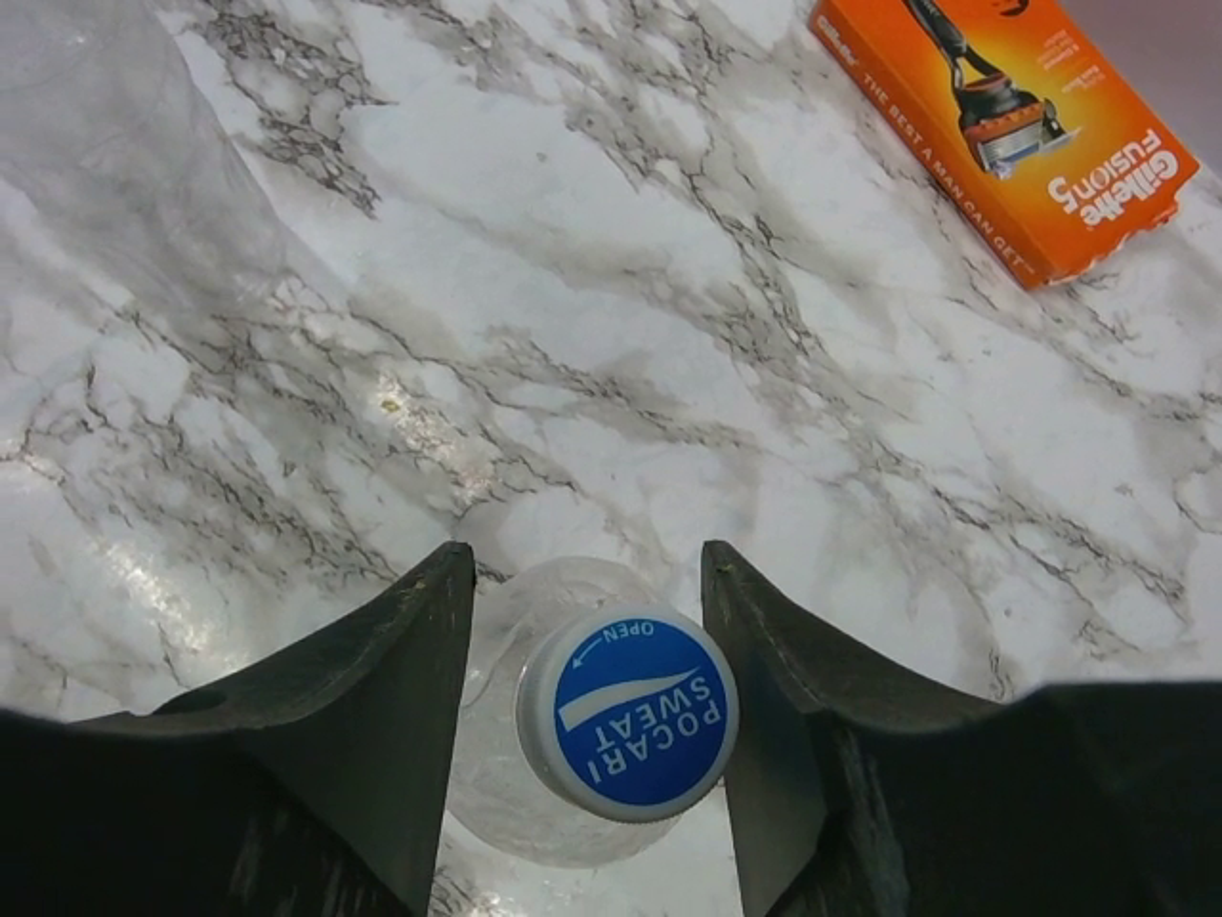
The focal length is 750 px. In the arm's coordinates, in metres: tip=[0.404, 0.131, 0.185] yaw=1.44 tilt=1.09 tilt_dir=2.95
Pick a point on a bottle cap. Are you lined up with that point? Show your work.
Bottle cap: pixel (625, 696)
Where the gripper would land if lowered straight down: (555, 595)
Error right in the image: about 0.002 m
Error up in the image: about -0.022 m
Image right, in the arm's axes = (cos(yaw), sin(yaw)) = (cos(1.44), sin(1.44)) = (0.130, 0.991)
Image up, in the arm's axes = (-sin(yaw), cos(yaw)) = (-0.991, 0.130)
Move = error right * image right + error up * image up = 0.002 * (0.130, 0.991) + (-0.022) * (-0.991, 0.130) = (0.022, -0.001) m
Target = tip + move = (0.404, 0.131) + (0.022, -0.001) = (0.426, 0.130) m
Length of the move = sqrt(0.022^2 + (-0.001)^2) = 0.022 m
Lined up (within 0.02 m)? 0.022 >= 0.02, so no
